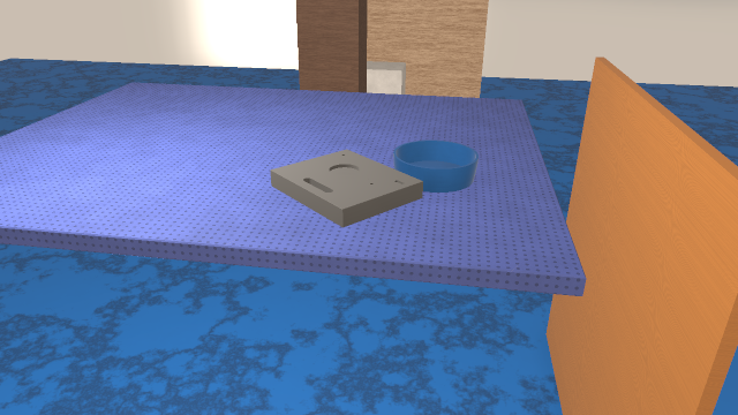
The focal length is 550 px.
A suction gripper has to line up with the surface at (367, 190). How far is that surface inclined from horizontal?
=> approx. 0°
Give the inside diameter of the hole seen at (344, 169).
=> approx. 5.1 centimetres
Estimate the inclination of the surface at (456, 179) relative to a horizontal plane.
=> approx. 83°
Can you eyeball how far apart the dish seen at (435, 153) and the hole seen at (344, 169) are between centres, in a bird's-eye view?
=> approx. 16.1 centimetres
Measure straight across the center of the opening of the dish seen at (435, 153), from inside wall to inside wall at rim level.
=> approx. 13.7 centimetres
